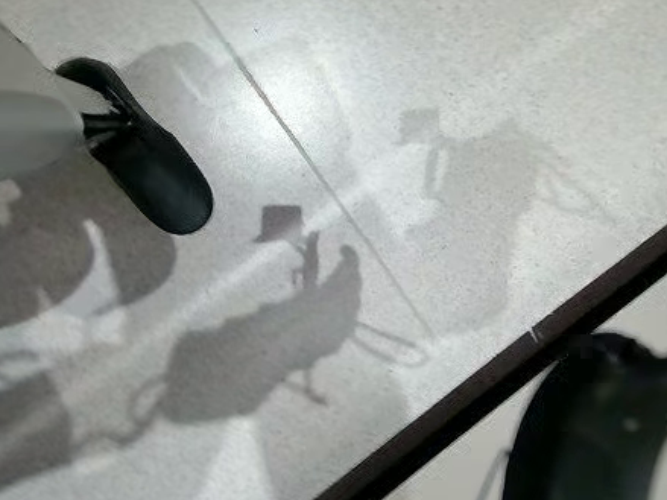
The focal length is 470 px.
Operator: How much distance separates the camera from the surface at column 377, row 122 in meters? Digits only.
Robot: 0.276
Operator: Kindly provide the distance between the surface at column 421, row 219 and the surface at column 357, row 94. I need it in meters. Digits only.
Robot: 0.084
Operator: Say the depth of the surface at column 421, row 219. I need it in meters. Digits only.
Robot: 0.287
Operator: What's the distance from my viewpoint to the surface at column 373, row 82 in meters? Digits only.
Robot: 0.273
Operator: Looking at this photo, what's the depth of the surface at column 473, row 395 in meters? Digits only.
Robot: 0.305
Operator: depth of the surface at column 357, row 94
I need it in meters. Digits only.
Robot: 0.273
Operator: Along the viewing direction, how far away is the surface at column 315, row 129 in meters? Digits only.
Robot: 0.274
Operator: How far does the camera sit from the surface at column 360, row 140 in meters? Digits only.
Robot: 0.277
